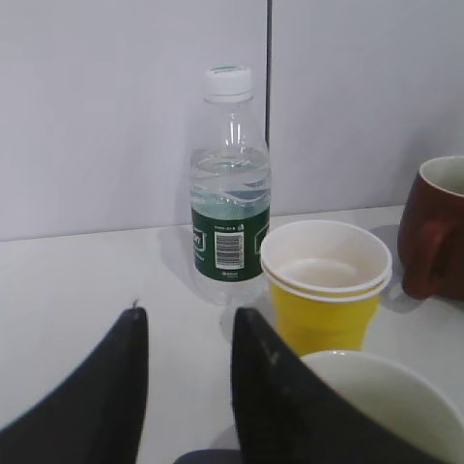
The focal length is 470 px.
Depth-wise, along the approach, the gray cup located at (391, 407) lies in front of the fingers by 6.0 cm.
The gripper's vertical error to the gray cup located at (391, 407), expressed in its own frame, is 7.1 cm down.
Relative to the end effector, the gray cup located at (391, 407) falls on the right.
